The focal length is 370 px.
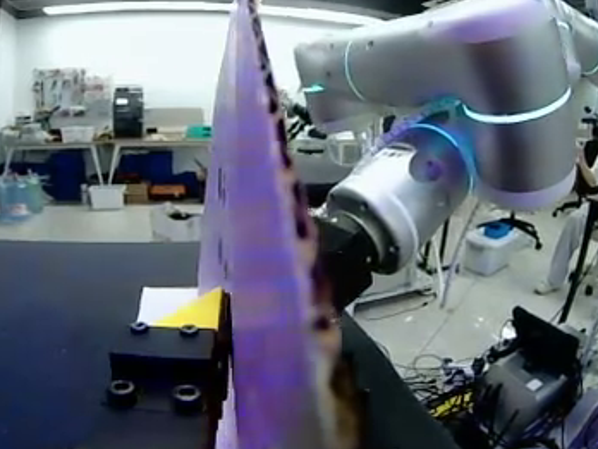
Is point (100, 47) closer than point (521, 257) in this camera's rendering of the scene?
No

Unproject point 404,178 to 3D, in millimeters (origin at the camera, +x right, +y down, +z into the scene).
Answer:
(90, -36, 297)

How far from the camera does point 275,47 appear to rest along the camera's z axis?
15.389 ft

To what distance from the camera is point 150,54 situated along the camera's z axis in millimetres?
4163

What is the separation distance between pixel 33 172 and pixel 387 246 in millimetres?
4420

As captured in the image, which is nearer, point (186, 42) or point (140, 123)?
point (140, 123)

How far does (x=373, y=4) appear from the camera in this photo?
14.783 ft

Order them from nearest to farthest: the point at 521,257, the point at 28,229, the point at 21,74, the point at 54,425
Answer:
the point at 54,425, the point at 521,257, the point at 28,229, the point at 21,74

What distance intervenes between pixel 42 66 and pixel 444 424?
5.548 meters

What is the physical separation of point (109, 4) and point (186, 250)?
4.830 meters

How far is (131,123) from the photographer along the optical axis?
3914 millimetres

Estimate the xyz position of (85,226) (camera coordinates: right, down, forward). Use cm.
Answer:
(-205.2, 8.3, 309.3)

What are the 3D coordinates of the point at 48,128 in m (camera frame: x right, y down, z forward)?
(-3.247, -1.165, 3.799)

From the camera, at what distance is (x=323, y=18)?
4.814 meters

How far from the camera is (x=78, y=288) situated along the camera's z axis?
1.518 ft

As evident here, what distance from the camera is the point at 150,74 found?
423.1cm

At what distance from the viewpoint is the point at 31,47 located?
3.574 m

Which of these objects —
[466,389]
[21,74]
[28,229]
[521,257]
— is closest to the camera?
[466,389]

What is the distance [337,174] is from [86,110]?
405.5 cm

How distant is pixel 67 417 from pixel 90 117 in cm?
488.2

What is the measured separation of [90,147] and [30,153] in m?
0.962

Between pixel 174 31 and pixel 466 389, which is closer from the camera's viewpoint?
pixel 466 389

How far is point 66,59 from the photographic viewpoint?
380.5cm
